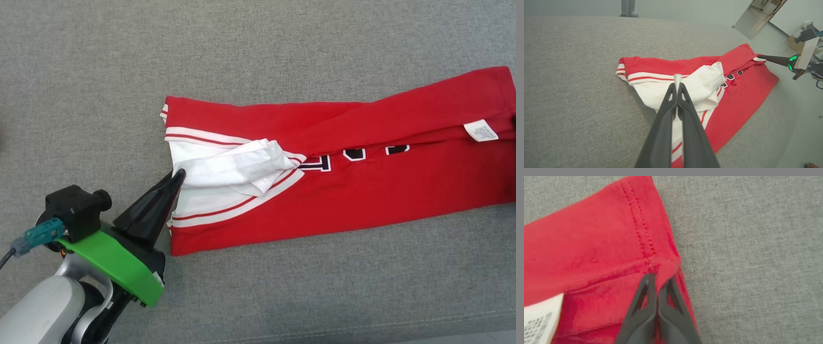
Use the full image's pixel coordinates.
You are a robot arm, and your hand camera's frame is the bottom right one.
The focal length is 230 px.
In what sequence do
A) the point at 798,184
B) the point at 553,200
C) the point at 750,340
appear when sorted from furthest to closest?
the point at 553,200, the point at 798,184, the point at 750,340

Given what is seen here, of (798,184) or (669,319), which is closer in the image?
(669,319)

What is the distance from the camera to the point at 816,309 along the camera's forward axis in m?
0.112

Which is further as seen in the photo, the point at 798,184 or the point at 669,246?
the point at 798,184

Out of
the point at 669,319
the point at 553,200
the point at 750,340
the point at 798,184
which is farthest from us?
the point at 553,200

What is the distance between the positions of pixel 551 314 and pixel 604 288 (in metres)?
0.027

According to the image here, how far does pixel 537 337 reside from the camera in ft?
0.290

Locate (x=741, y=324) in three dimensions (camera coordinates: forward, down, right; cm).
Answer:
(11.3, 3.1, 3.2)

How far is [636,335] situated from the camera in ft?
0.228

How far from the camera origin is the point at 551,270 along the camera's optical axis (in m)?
0.122

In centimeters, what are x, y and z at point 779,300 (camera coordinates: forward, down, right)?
(11.6, 1.9, 5.0)

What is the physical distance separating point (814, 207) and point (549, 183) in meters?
0.179

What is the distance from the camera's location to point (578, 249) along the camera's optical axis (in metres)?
0.123

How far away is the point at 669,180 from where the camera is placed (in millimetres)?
155

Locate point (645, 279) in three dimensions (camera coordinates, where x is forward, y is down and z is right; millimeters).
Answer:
(97, 9, -12)

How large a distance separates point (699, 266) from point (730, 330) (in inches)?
1.42

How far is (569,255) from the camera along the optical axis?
123mm

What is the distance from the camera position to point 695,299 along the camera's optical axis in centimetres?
12.0

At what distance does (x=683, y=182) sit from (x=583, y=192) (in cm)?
7.2

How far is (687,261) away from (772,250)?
0.144 ft

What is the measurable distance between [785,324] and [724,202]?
7.4 cm

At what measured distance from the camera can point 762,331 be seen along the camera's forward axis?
0.111 m
